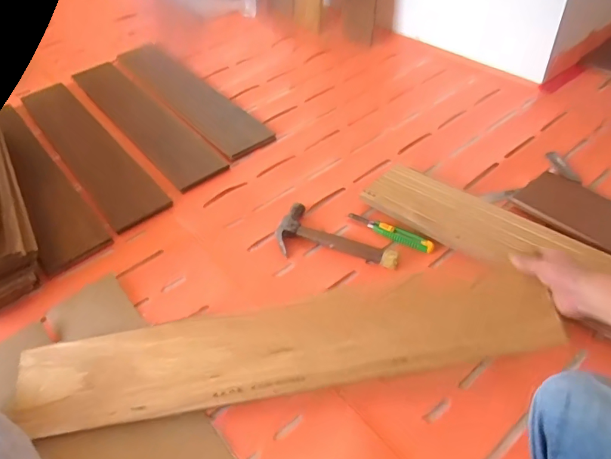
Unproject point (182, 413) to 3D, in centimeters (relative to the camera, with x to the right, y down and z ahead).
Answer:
(-20.1, 30.2, 73.3)

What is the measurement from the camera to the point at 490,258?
87.8 centimetres

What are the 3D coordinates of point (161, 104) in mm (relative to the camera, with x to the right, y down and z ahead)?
(-478, -415, 1488)

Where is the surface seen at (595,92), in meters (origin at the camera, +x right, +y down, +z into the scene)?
(0.805, -0.381, 1.241)

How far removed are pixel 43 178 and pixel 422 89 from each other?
1145 millimetres

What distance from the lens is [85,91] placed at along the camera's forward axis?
63.33 inches

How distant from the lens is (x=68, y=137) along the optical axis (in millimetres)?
1443

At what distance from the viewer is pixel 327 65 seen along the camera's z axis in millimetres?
1512

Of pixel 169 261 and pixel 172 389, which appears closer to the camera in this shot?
pixel 172 389

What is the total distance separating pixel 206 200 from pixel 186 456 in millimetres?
618

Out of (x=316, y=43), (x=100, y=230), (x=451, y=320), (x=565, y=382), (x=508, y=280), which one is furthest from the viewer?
(x=316, y=43)

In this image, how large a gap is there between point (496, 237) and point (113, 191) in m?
0.963

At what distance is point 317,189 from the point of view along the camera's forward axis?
3.773 feet

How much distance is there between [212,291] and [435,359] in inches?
18.47

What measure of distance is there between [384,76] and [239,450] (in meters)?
1.139

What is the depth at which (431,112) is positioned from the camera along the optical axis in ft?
4.412

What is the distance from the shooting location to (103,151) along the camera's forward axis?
135.1cm

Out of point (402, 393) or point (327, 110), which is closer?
point (402, 393)

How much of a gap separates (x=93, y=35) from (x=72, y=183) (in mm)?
915

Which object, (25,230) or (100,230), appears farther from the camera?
(100,230)

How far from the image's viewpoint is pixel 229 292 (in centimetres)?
92.7

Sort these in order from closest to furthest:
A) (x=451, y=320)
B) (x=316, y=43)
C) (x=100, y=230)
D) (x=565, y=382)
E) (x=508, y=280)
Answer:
(x=565, y=382) → (x=451, y=320) → (x=508, y=280) → (x=100, y=230) → (x=316, y=43)

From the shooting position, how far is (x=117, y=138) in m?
1.382
